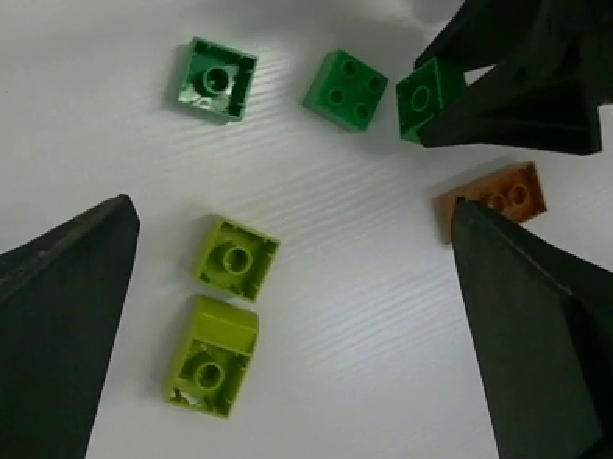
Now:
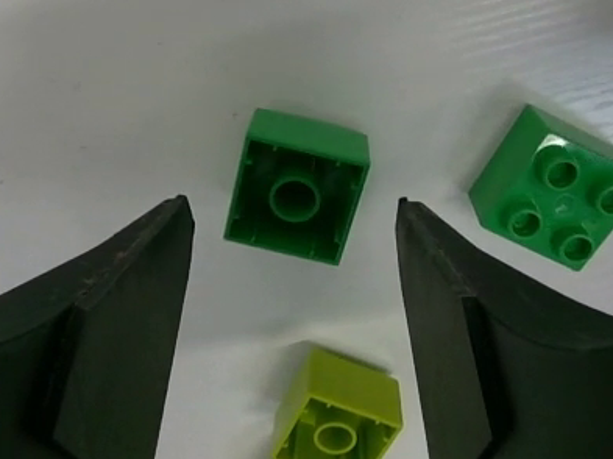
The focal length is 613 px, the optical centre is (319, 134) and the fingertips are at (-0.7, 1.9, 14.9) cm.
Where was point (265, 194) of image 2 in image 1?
[201, 74]
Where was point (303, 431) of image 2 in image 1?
[216, 254]
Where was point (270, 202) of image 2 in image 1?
[206, 78]
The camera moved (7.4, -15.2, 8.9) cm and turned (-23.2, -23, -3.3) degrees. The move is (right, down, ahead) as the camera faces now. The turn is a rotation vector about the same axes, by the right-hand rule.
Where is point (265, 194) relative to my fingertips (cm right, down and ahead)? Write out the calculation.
Match in image 1: (201, 74)
Lens distortion: small
With the camera's turn undone = (201, 74) rotated by (23.2, 23, 3.3) degrees = (467, -208)
Disparity in y = -208 - 194 = -402 px
Pixels from centre = -208 - 134 = -342 px
Depth = (focal length × move down - pixels from centre × move ahead) / disparity = (613 × (-15.2) - (-342) × 8.9) / (-402) = (-9317.6 - (-3043.8)) / (-402) = -6273.8 / (-402) = 15.6 cm
Right of the camera = (x - centre x) × depth / focal length = (265 - 319) × 15.6 / 613 = -1.4 cm
Down from the camera = (y - centre y) × depth / focal length = (194 - 134) × 15.6 / 613 = 1.5 cm
From the fingertips = (right, down, depth) - fingertips = (-1.4, 1.5, 15.6) - (-0.7, 1.9, 14.9) = (-0.7, -0.4, 0.7) cm
Between the fingers? maybe
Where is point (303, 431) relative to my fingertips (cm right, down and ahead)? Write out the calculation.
Match in image 1: (216, 254)
Lens distortion: small
With the camera's turn undone = (216, 254) rotated by (23.2, 23, 3.3) degrees = (470, 0)
Disparity in y = 0 - 431 = -431 px
Pixels from centre = 0 - 134 = -134 px
Depth = (focal length × move down - pixels from centre × move ahead) / disparity = (613 × (-15.2) - (-134) × 8.9) / (-431) = (-9317.6 - (-1192.6)) / (-431) = -8125 / (-431) = 18.9 cm
Right of the camera = (x - centre x) × depth / focal length = (303 - 319) × 18.9 / 613 = -0.5 cm
Down from the camera = (y - centre y) × depth / focal length = (431 - 134) × 18.9 / 613 = 9.2 cm
From the fingertips = (right, down, depth) - fingertips = (-0.5, 9.2, 18.9) - (-0.7, 1.9, 14.9) = (0.2, 7.3, 4.0) cm
Between the fingers? no
